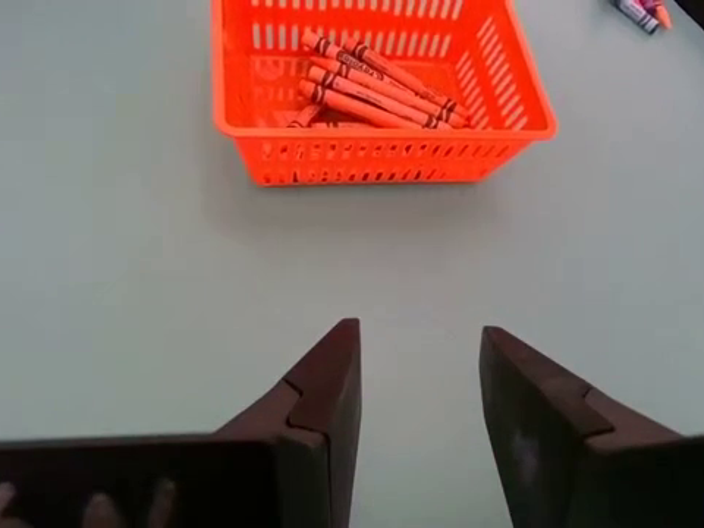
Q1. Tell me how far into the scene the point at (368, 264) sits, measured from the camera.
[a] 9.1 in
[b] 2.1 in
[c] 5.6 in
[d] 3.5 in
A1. a

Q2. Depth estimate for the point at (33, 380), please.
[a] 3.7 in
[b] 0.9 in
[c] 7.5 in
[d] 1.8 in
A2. c

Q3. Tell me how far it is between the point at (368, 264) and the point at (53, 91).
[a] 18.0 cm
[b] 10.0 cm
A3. a

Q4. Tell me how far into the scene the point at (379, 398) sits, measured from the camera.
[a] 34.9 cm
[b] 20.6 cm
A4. b

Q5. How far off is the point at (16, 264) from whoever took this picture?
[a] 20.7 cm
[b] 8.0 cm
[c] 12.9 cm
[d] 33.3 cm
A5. a

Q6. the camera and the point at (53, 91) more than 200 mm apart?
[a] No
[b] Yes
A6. b

